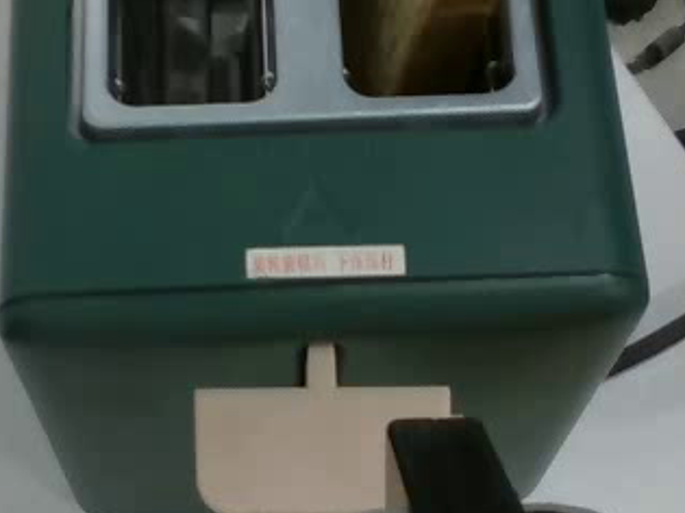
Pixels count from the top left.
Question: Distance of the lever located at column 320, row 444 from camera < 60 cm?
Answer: Yes.

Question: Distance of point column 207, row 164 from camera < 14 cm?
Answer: No.

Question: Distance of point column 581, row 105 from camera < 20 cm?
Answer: No.

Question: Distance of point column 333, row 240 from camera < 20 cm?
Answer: No.

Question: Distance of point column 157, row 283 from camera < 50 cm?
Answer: Yes.

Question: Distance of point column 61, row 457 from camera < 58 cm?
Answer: Yes.

